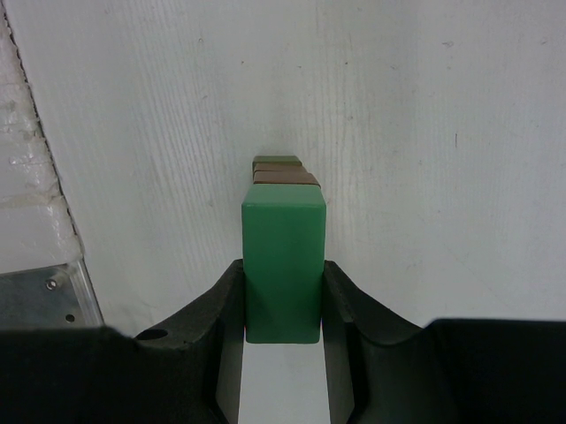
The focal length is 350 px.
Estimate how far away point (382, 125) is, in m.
0.233
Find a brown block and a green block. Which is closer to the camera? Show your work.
Brown block: pixel (278, 178), depth ≈ 15.9 cm
Green block: pixel (284, 215), depth ≈ 11.9 cm
Depths: 11.9 < 15.9
Closer: green block
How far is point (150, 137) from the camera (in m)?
0.224
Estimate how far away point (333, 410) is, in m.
0.108
